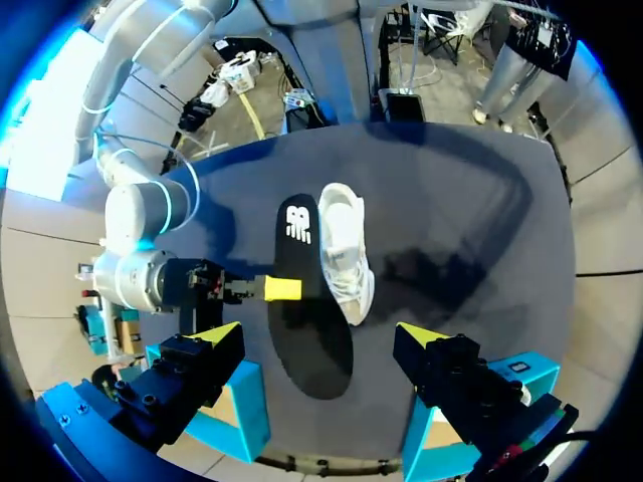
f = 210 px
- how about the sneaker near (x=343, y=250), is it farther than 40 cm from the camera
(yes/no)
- No
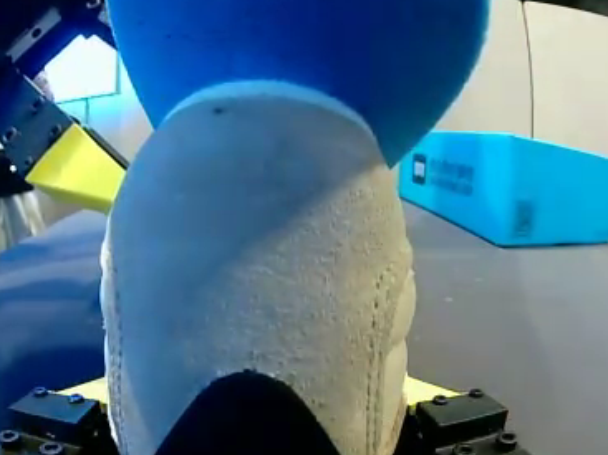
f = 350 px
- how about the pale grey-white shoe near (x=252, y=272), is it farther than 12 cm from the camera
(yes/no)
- No
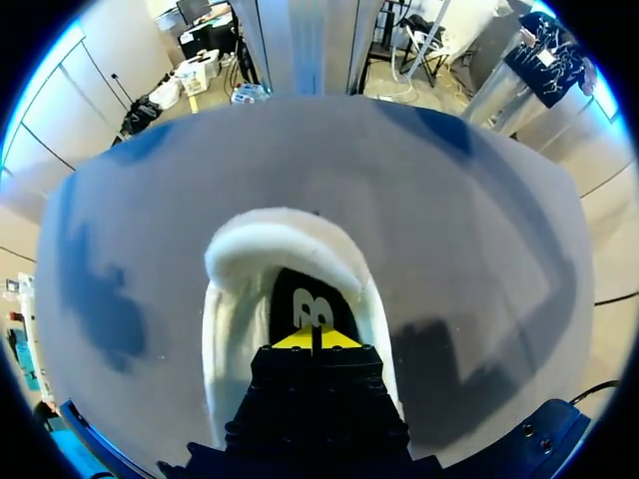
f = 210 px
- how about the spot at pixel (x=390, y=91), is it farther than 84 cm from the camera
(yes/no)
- Yes
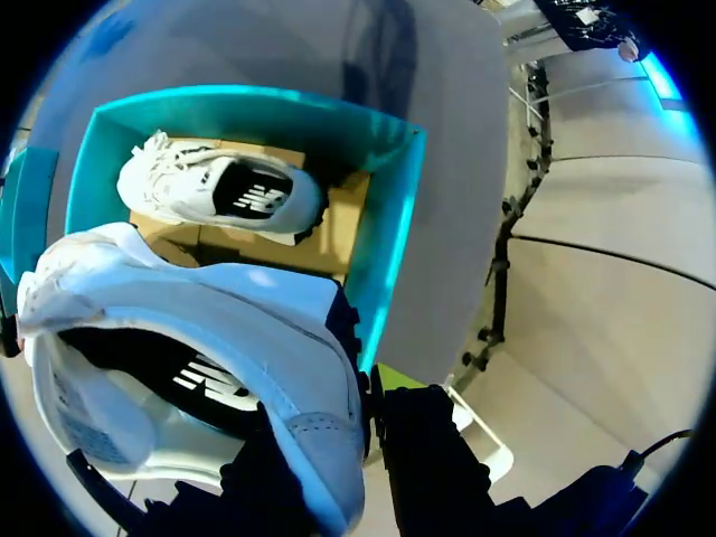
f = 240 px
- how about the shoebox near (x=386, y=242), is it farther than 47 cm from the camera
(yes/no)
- No
